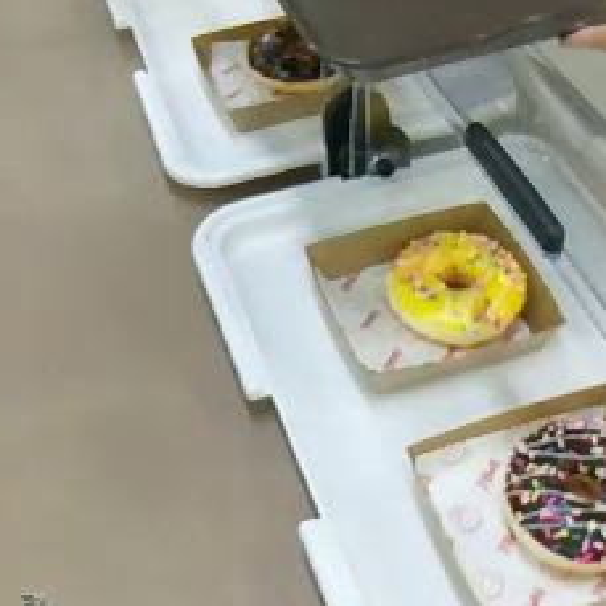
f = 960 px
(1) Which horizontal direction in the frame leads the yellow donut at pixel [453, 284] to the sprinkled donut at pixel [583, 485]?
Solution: Right.
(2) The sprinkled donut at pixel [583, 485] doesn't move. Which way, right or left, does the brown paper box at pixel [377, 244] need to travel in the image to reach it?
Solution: Right.
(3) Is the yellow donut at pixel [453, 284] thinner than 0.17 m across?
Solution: Yes.
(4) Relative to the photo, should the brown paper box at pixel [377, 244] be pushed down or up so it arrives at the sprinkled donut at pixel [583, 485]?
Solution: Down.
